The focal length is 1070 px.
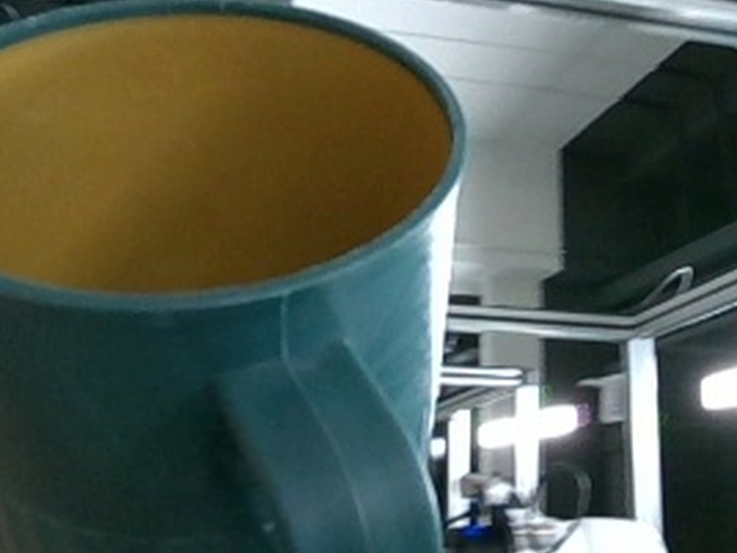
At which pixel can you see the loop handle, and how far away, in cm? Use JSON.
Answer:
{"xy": [347, 540], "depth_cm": 12.5}

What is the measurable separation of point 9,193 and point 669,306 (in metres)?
1.83

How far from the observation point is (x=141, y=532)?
147mm

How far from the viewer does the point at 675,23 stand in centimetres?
79.7

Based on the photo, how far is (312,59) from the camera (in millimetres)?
187

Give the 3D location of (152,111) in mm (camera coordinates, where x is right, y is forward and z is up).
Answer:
(-38, 192, 29)

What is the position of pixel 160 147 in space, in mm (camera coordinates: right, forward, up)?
(-37, 195, 24)

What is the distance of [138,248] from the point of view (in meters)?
0.20

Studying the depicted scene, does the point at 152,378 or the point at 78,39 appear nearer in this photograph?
the point at 152,378

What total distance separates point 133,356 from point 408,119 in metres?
0.07

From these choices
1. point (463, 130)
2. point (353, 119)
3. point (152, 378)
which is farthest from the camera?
point (353, 119)

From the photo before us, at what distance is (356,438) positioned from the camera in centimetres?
13.0

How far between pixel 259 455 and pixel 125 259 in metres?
0.08

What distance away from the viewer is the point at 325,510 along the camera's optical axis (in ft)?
0.41

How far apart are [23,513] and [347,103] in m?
0.09

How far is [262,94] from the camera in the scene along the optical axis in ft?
0.63

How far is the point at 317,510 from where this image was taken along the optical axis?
124 millimetres

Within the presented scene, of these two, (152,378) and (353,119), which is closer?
(152,378)
